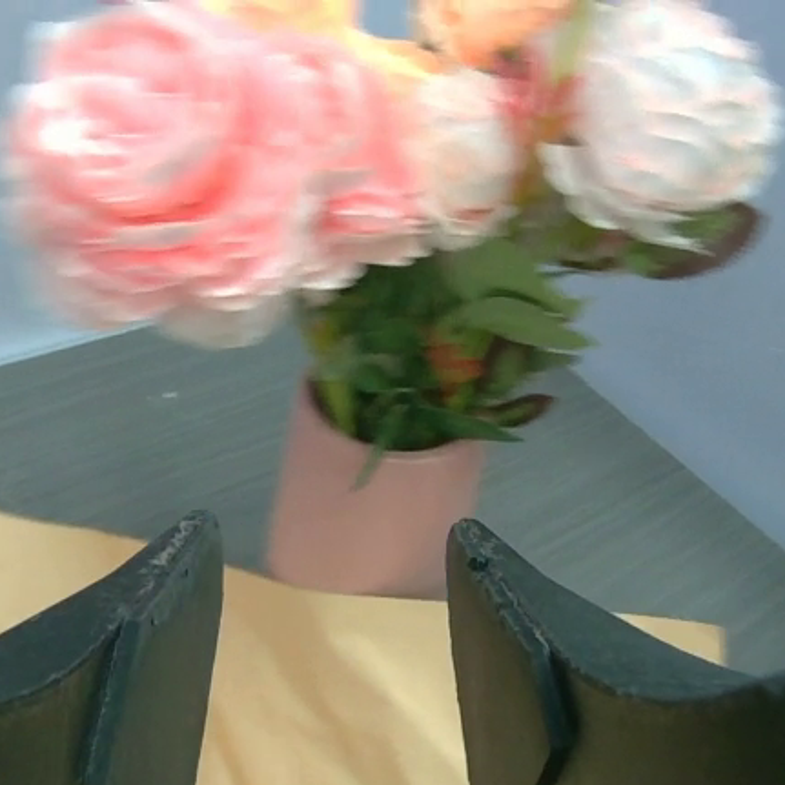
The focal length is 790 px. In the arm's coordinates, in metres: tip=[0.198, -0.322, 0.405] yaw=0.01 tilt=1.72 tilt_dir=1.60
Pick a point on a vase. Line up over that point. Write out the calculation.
Vase: pixel (357, 538)
Spot straight below the gripper: below the image
Offset right in the image ~ 0.031 m
Offset up in the image ~ 0.137 m
Image right, in the arm's axes = (cos(yaw), sin(yaw)) = (cos(0.01), sin(0.01)) = (1.000, 0.010)
Image up, in the arm's axes = (-sin(yaw), cos(yaw)) = (-0.010, 1.000)
Move = offset right * image right + offset up * image up = 0.031 * (1.000, 0.010) + 0.137 * (-0.010, 1.000) = (0.030, 0.137) m
Target = tip + move = (0.198, -0.322) + (0.030, 0.137) = (0.228, -0.185) m
Length of the move = sqrt(0.030**2 + 0.137**2) = 0.140 m
Lined up already (within 0.02 m)? 0.140 >= 0.02, so no
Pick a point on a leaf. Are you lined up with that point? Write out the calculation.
Leaf: pixel (512, 414)
Spot straight below the gripper: below the image
Offset right in the image ~ 0.084 m
Offset up in the image ~ 0.146 m
Image right, in the arm's axes = (cos(yaw), sin(yaw)) = (cos(0.01), sin(0.01)) = (1.000, 0.010)
Image up, in the arm's axes = (-sin(yaw), cos(yaw)) = (-0.010, 1.000)
Move = offset right * image right + offset up * image up = 0.084 * (1.000, 0.010) + 0.146 * (-0.010, 1.000) = (0.083, 0.147) m
Target = tip + move = (0.198, -0.322) + (0.083, 0.147) = (0.281, -0.175) m
Length of the move = sqrt(0.083**2 + 0.147**2) = 0.169 m
Lined up (within 0.02 m)? 0.169 >= 0.02, so no
